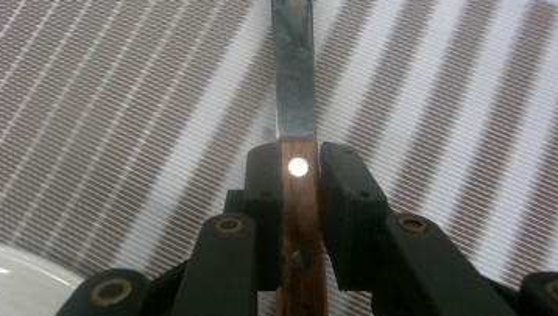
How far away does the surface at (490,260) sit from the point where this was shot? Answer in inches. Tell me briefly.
Looks like 4.7in.
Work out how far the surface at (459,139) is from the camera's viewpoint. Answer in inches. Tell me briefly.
Maybe 5.0in.
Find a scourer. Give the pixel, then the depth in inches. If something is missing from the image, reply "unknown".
unknown
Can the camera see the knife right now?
yes
